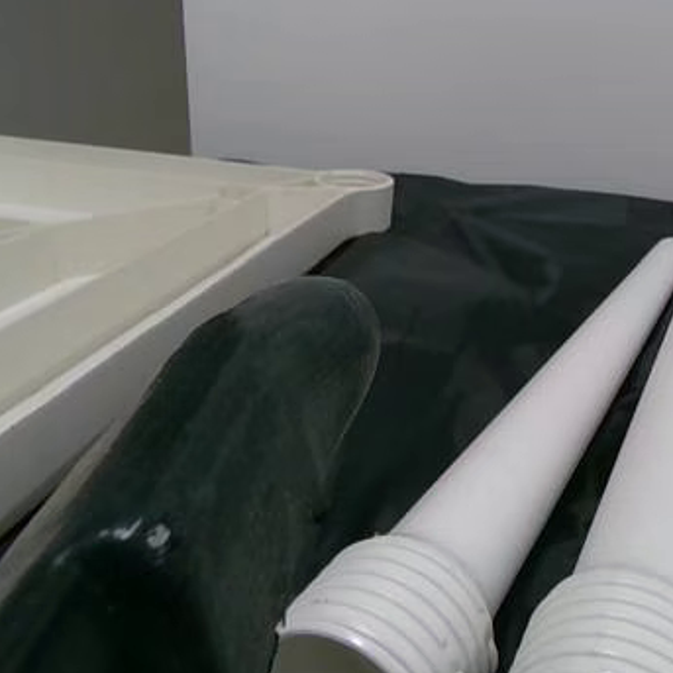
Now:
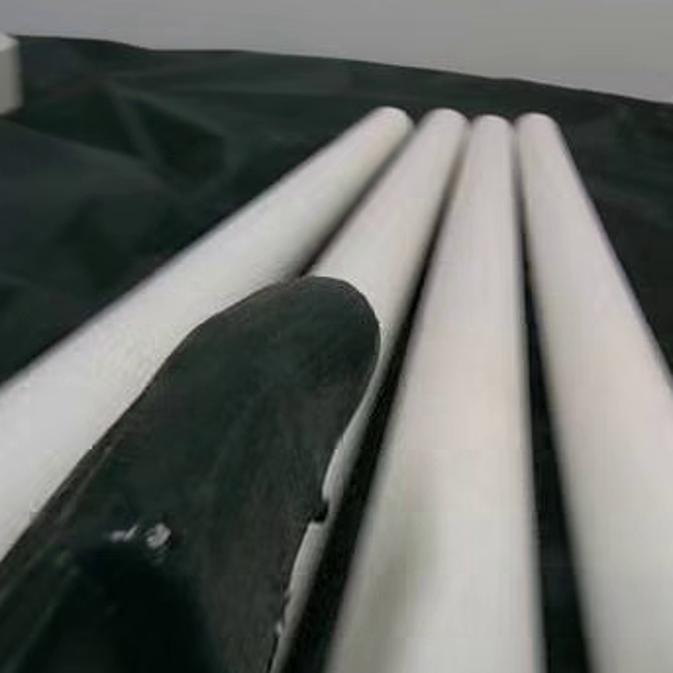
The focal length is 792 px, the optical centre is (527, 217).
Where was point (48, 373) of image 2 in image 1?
[515, 413]
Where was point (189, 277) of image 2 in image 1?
[572, 361]
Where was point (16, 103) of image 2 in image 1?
[387, 226]
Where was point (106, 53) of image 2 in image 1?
[438, 187]
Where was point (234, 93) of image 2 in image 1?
[541, 222]
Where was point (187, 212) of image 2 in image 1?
[538, 315]
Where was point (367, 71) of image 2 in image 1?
[637, 205]
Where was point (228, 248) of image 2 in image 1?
[588, 343]
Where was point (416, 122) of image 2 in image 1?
out of view
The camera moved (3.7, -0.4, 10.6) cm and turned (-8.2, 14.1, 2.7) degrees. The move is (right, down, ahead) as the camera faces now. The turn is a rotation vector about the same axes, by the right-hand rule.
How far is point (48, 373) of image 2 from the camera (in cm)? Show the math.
In image 1: (515, 413)
Lens distortion: small
Corrected for the turn = (515, 413) rotated by (8.2, -14.1, -2.7) degrees = (325, 305)
Shift in x = 325 - 48 = 277 px
Pixels from centre = 325 - 527 = -202 px
Depth = (focal length * move right - pixels from centre * move ahead) / shift = (792 * 3.7 - (-202) * 10.6) / 277 = (2930.4 - (-2141.2)) / 277 = 5071.6 / 277 = 18.3 cm
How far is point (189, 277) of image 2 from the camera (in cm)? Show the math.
In image 1: (572, 361)
Lens distortion: small
Corrected for the turn = (572, 361) rotated by (8.2, -14.1, -2.7) degrees = (380, 249)
Shift in x = 380 - 189 = 191 px
Pixels from centre = 380 - 527 = -147 px
Depth = (focal length * move right - pixels from centre * move ahead) / shift = (792 * 3.7 - (-147) * 10.6) / 191 = (2930.4 - (-1558.2)) / 191 = 4488.6 / 191 = 23.5 cm
